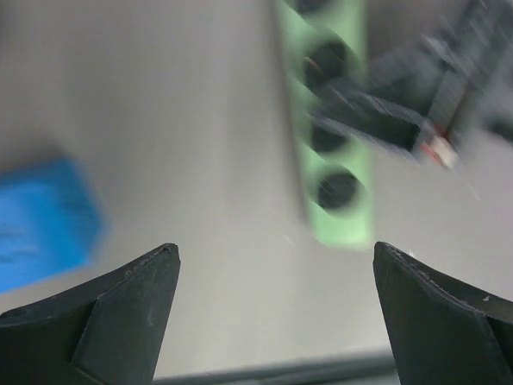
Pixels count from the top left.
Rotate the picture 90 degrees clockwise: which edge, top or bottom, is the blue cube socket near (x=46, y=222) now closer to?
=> Top.
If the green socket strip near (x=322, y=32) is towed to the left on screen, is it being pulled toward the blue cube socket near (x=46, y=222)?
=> Yes.
